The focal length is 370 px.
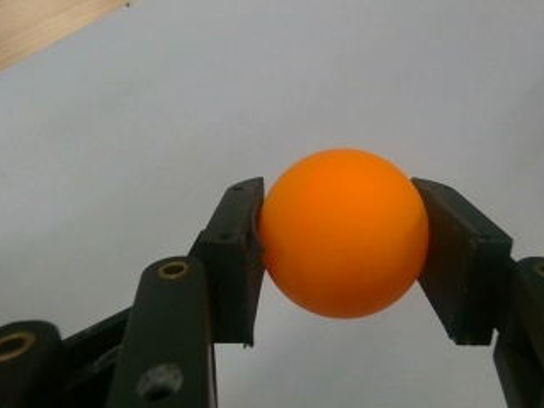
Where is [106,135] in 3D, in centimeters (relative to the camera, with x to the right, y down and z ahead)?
(-10.6, -4.4, 24.6)

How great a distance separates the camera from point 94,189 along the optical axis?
23.2cm

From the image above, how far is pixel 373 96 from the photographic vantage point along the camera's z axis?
0.909 feet

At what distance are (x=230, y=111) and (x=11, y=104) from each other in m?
0.139

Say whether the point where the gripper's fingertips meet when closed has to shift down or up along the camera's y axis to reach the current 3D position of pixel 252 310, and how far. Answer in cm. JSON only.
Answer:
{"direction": "down", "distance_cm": 2.2}

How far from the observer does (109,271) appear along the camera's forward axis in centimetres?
21.5

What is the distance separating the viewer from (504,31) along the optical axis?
0.316 meters

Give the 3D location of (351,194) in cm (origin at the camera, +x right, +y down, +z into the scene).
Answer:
(1.8, -0.2, 8.5)

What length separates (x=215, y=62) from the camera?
0.903ft

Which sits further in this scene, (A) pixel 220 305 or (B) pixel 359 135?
(B) pixel 359 135

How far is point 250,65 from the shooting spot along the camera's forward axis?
277 mm

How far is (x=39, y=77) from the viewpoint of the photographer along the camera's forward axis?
0.846 feet

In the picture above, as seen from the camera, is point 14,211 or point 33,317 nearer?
point 33,317

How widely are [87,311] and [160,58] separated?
0.177 metres

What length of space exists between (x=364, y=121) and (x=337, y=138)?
0.027 metres

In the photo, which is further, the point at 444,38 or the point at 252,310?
the point at 444,38

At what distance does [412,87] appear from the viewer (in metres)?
0.284

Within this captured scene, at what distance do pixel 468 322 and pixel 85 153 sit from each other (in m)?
0.235

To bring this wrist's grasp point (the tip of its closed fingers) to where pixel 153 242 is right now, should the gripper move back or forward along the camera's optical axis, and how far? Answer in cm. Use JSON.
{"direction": "forward", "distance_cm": 11.2}

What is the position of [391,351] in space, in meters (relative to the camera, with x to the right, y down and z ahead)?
(0.070, 0.086, 0.209)

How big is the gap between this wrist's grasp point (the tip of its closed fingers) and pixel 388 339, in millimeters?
137

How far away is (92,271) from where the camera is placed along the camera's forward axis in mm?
215

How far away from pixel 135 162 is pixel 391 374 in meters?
0.201

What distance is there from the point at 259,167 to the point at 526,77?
24.7 cm

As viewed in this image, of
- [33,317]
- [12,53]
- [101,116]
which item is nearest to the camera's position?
[33,317]

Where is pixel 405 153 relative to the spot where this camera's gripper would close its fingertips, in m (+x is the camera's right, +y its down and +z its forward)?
(0.078, -0.038, 0.150)

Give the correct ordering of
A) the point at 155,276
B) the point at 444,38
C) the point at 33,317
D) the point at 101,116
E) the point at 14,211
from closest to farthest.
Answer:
1. the point at 155,276
2. the point at 33,317
3. the point at 14,211
4. the point at 101,116
5. the point at 444,38
